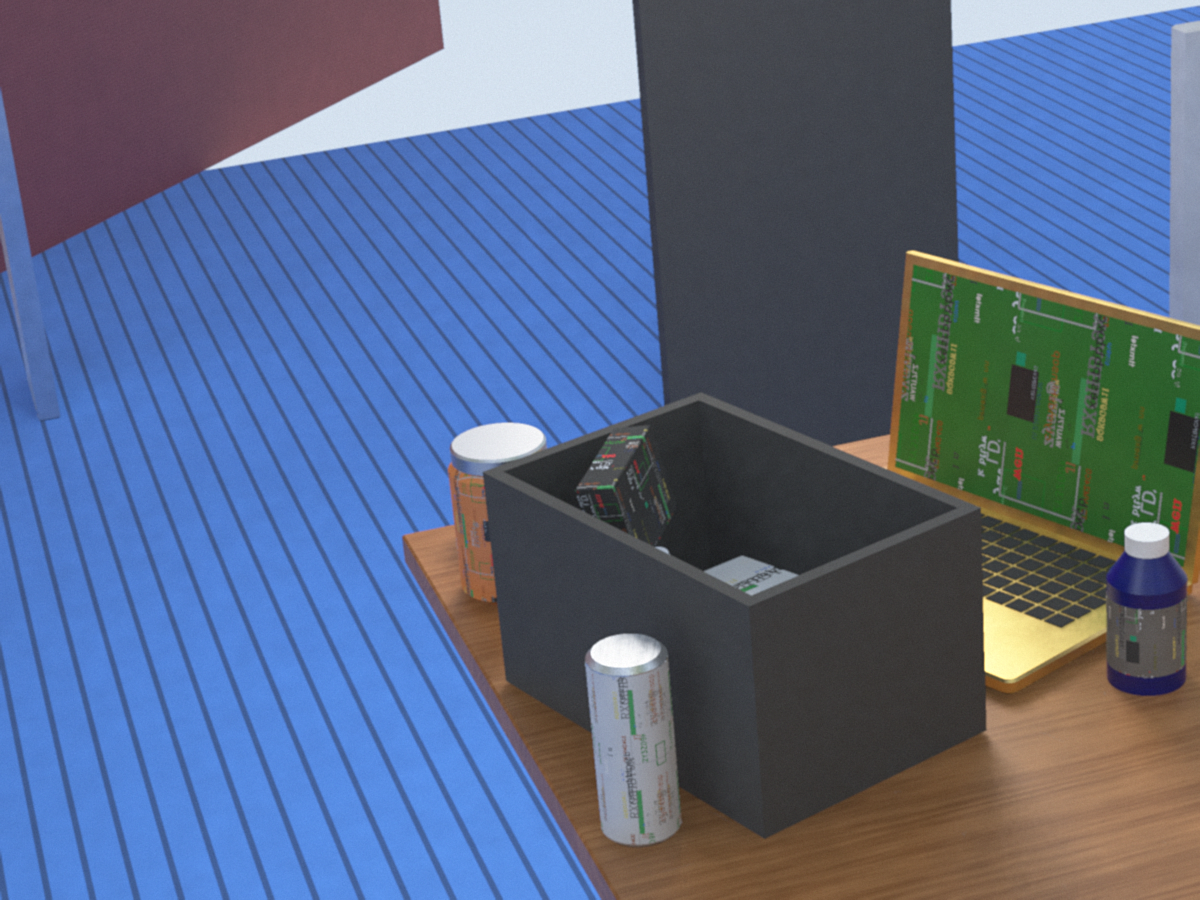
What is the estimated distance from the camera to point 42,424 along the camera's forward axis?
189.14 inches

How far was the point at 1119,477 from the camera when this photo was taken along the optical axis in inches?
75.61

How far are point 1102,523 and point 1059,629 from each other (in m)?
0.142

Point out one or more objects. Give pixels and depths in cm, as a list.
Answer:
- box [629,485]: 176.3 cm
- can [633,739]: 159.8 cm

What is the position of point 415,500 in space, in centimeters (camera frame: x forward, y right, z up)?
(432.8, -31.9, -8.7)

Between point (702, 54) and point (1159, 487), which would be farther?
point (702, 54)

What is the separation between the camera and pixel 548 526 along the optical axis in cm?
173.4

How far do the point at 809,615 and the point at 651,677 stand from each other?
109mm

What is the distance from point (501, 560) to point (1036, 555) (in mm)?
433

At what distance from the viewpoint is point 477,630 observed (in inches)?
76.34

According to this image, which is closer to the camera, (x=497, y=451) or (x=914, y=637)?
(x=914, y=637)

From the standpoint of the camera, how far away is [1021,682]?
177.3 centimetres

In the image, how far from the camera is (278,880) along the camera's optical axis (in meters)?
3.251

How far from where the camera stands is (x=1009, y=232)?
536.1cm

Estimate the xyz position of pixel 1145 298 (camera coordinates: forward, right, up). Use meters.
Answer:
(4.929, 1.076, 0.299)

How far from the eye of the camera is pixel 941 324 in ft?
6.681

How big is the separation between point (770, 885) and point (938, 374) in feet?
1.967

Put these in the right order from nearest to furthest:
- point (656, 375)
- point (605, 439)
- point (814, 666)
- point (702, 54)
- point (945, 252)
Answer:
point (814, 666)
point (605, 439)
point (702, 54)
point (945, 252)
point (656, 375)
